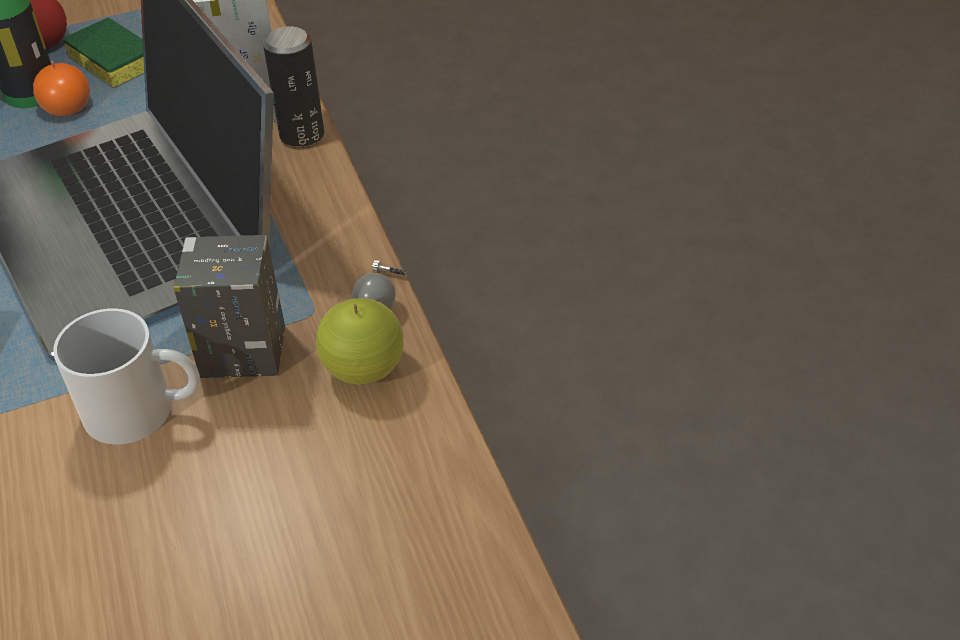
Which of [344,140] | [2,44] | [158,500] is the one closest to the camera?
[158,500]

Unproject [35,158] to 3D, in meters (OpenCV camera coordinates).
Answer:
(-0.511, -0.186, 1.300)

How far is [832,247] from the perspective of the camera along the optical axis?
97.56 inches

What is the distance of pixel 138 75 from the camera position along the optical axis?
4.707 ft

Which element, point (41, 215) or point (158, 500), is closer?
point (158, 500)

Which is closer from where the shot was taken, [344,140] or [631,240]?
[631,240]

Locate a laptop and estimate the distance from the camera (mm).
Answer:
(141, 181), 1266 mm

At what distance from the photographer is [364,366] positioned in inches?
40.19

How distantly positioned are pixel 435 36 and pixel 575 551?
5.504 ft

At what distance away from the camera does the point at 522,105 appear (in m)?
2.873

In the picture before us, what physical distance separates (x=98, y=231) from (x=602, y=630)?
1065 millimetres

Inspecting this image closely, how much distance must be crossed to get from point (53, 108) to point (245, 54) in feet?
0.825

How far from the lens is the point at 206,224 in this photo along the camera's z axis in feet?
3.973

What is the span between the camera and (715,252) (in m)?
2.474

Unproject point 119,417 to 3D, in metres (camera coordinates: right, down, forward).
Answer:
(-0.318, 0.086, 0.996)

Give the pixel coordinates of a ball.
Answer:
(375, 289)

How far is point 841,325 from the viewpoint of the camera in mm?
2313

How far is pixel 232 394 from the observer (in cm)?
106.0

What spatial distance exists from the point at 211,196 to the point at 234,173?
3.69 inches
